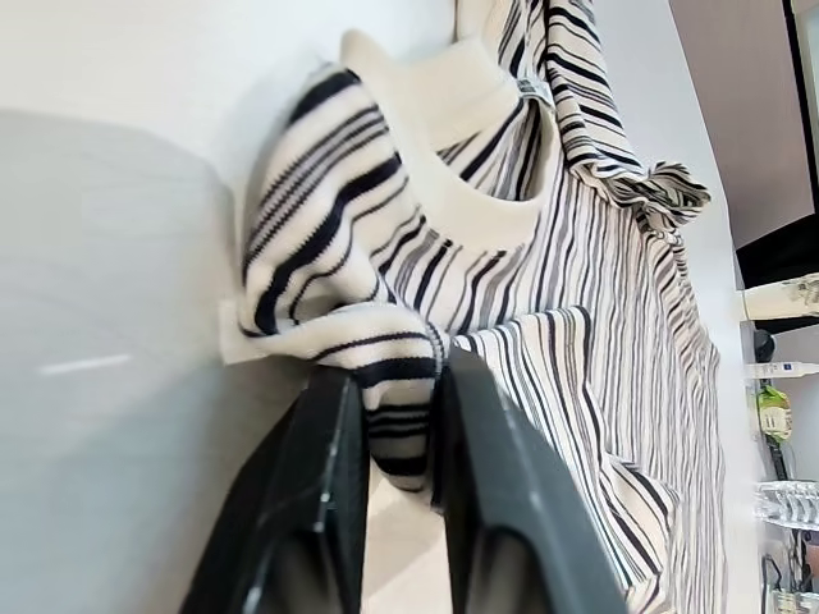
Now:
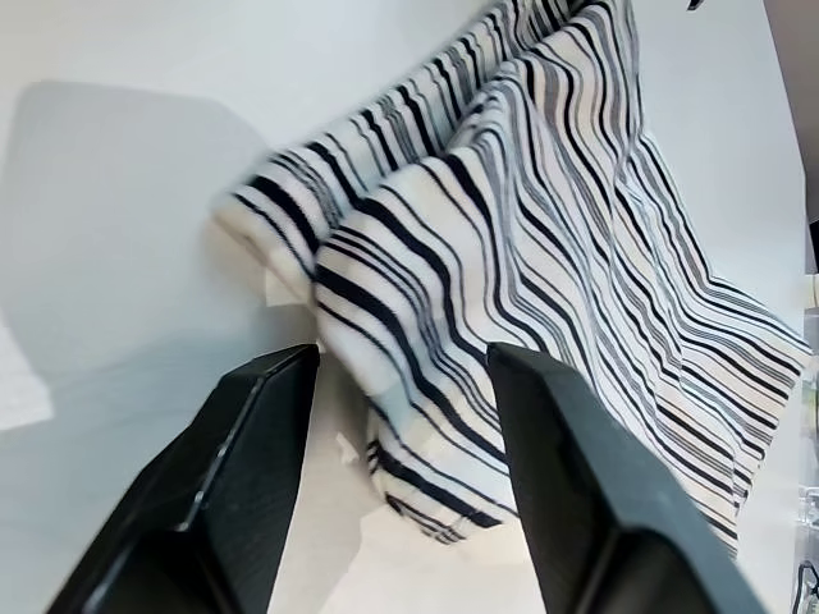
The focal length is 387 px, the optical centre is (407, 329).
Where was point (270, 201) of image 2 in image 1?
moved
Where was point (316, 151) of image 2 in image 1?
moved
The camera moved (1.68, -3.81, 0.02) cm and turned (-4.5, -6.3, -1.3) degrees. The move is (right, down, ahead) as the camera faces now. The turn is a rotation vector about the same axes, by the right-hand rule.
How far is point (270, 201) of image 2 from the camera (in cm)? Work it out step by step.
Same point in image 1: it moved, so can't triangulate
Estimated depth: about 9.0 cm
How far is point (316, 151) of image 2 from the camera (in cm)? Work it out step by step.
Same point in image 1: it moved, so can't triangulate
Estimated depth: about 9.8 cm
